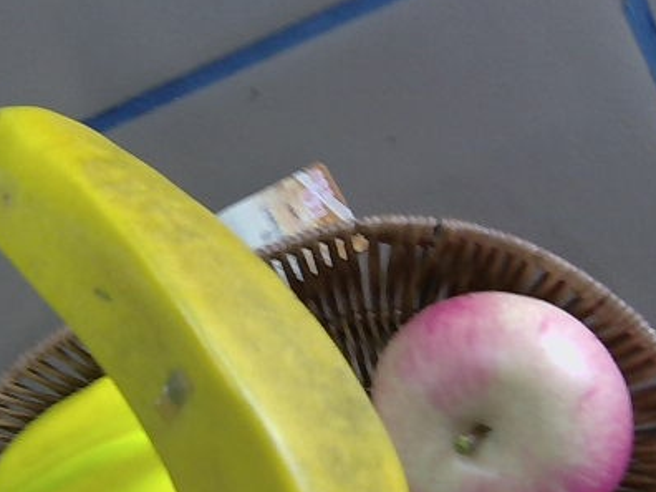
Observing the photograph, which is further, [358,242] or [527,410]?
[358,242]

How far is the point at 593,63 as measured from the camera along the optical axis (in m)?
0.327

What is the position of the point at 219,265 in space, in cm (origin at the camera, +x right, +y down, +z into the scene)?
(-1.8, 0.3, 12.5)

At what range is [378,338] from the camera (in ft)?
1.066

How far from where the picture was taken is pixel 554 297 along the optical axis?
28.8 cm

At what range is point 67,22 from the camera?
1.184 feet

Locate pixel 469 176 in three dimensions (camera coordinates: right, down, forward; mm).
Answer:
(59, -30, 332)

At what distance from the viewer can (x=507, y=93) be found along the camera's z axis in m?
0.331

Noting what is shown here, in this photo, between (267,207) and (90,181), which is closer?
(90,181)

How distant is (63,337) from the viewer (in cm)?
30.4

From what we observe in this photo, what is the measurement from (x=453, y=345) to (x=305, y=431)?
14.4cm

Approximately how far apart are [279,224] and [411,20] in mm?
106

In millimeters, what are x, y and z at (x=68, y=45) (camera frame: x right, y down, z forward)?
(-125, -97, 360)

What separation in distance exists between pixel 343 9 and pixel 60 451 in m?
0.220

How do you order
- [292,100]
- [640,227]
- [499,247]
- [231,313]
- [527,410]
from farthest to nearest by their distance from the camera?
[292,100], [640,227], [499,247], [527,410], [231,313]

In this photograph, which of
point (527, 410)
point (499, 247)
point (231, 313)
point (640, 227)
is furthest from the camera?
point (640, 227)

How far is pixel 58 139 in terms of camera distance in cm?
13.8

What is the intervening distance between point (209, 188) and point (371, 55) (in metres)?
0.093

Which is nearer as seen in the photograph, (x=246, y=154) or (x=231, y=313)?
(x=231, y=313)

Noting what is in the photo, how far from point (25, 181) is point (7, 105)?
25.6 centimetres

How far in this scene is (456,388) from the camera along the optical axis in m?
0.246

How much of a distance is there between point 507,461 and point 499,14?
189mm

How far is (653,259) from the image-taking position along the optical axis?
32.1cm
